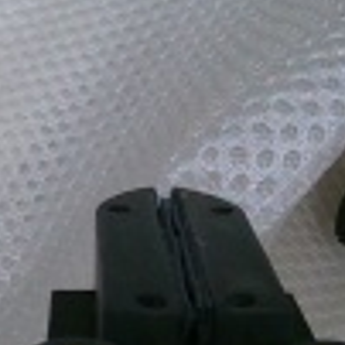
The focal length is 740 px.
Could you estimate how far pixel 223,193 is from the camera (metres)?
0.107 m.
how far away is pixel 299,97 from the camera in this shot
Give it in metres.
0.110 m.
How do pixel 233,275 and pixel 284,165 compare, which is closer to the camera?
Pixel 233,275.
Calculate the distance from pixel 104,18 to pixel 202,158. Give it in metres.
0.083 m.
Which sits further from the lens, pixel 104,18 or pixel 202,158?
Pixel 104,18.
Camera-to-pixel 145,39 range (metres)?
0.174 m.
